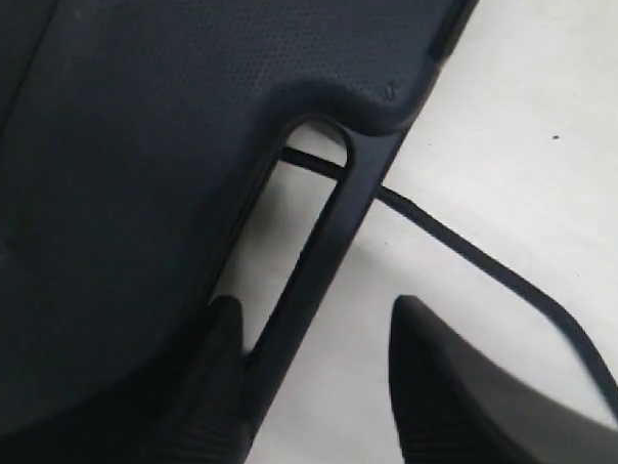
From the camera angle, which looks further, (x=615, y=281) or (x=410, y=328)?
(x=615, y=281)

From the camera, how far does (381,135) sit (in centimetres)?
13.9

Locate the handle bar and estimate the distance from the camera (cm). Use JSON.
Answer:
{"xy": [312, 257], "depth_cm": 14.4}

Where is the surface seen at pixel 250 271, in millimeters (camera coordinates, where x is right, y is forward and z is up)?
(-24, 210, -17)

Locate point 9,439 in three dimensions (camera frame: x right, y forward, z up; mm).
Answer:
(-34, 58, -24)

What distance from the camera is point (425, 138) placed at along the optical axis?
0.672 feet

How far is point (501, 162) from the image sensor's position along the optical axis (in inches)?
8.07

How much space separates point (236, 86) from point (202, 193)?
3.0 centimetres

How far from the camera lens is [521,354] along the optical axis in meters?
0.210

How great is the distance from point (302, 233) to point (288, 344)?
69 mm

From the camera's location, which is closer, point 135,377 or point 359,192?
point 135,377

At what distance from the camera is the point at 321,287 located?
0.146 meters

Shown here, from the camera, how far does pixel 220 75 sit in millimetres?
133

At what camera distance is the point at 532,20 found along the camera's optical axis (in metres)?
0.202

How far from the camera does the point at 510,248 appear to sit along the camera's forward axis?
0.679 feet

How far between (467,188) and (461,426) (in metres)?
0.147

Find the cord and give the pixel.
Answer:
(468, 250)

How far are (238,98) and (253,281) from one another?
9.5 centimetres

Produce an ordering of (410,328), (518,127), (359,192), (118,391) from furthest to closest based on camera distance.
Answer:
(518,127)
(359,192)
(410,328)
(118,391)
